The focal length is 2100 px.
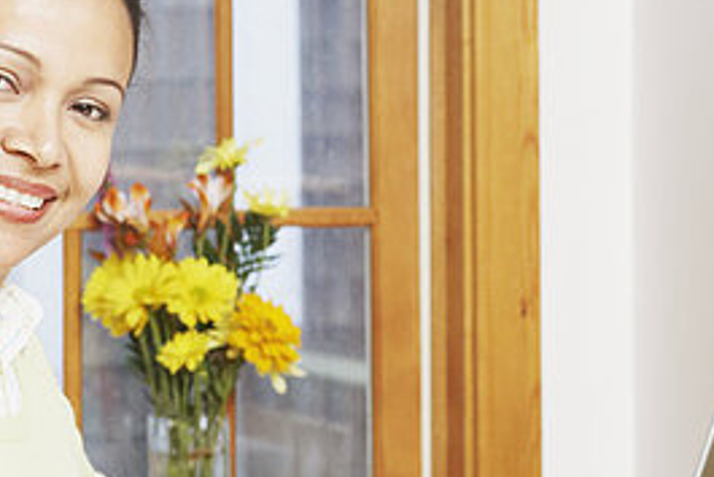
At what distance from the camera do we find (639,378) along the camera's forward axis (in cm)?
284

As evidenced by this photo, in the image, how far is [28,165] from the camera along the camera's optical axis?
5.01 ft

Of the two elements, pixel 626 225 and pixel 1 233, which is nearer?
pixel 1 233

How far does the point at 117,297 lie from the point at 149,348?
0.08 meters

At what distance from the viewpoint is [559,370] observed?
285cm

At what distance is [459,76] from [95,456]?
0.71 meters

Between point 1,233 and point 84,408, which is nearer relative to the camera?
point 1,233

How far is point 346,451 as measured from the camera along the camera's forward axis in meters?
2.92

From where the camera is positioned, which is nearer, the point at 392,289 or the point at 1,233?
the point at 1,233

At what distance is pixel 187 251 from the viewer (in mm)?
2813

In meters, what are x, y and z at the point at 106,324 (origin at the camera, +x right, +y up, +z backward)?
(-0.31, -0.11, -2.58)

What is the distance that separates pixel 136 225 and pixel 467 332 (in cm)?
51

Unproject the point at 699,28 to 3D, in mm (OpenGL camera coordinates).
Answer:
(437, 268, -2681)

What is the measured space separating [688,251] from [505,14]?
41 centimetres

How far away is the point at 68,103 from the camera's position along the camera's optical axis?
5.10ft

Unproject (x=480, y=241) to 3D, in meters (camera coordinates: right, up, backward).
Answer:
(0.17, 0.00, -2.82)

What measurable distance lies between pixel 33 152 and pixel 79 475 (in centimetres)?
37

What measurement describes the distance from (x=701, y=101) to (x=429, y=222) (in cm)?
44

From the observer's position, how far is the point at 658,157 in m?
2.78

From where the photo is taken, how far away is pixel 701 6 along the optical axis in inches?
105

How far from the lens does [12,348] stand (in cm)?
161
